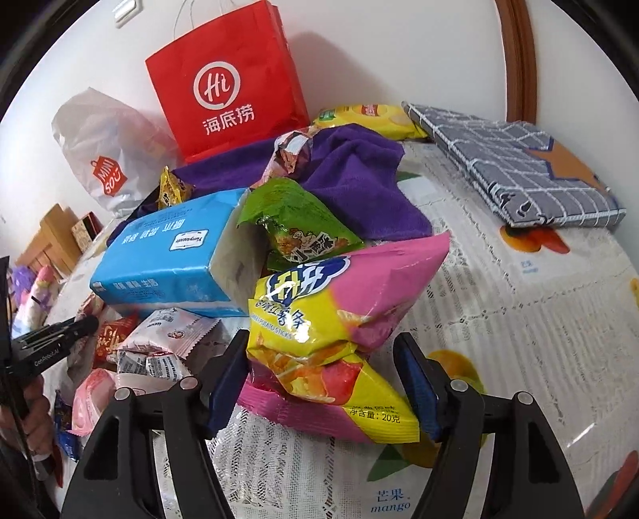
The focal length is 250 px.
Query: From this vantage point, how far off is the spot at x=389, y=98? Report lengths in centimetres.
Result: 37.8 centimetres
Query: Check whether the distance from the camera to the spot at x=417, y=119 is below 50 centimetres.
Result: yes
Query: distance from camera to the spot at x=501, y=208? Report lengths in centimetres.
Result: 16.2 centimetres
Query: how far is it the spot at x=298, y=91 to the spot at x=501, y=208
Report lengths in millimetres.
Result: 347 millimetres
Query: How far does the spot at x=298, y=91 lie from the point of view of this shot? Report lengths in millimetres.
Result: 322 millimetres
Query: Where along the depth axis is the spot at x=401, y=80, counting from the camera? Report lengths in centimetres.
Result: 34.8 centimetres
